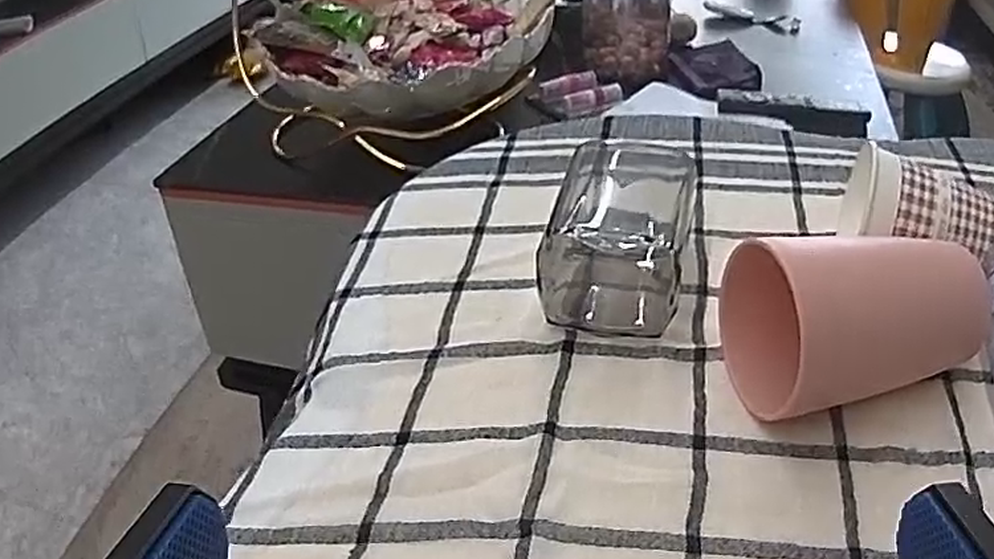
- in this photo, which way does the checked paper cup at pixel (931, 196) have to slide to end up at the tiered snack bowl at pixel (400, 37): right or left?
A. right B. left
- B. left
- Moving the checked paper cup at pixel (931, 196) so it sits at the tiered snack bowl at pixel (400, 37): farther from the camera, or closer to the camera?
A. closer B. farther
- B. farther
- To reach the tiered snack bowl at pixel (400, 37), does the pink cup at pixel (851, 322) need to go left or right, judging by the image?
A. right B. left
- B. left
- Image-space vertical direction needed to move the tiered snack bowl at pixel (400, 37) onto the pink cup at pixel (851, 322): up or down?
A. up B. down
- B. down
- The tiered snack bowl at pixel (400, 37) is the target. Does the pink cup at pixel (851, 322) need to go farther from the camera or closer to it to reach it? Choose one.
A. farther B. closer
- A. farther
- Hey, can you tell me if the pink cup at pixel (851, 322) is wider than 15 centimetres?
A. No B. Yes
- A. No
